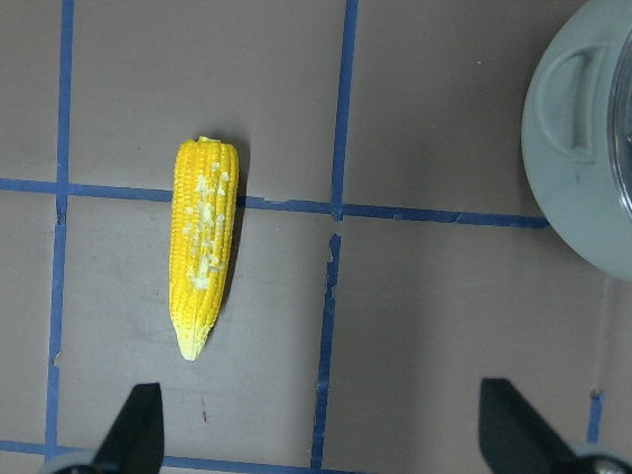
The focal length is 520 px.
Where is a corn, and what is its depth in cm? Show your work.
Position in the image: (207, 163)
Endpoints: (188, 358), (209, 139)
Span in the image = √((209 − 188)² + (358 − 139)²) = 220 px
True span ≈ 18.2 cm
Depth = focal length × true span ÷ span in the image = 520 × 18.2 ÷ 220 = 43.0 cm
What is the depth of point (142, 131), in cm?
44.7
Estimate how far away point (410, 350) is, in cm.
45.2
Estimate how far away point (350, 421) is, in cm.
45.9
